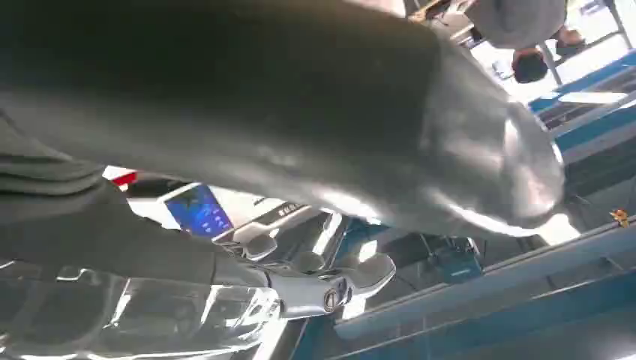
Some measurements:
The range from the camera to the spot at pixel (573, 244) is 202 centimeters.
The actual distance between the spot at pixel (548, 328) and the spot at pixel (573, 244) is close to 58 centimeters.
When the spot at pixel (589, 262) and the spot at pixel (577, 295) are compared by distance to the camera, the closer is the spot at pixel (577, 295).
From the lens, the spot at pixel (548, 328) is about 181 centimeters away.
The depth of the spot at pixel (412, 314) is 243 centimeters.
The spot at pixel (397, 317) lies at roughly 247 centimeters from the camera.
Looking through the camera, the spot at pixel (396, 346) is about 212 centimeters away.
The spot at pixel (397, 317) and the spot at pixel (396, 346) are 37 centimeters apart.
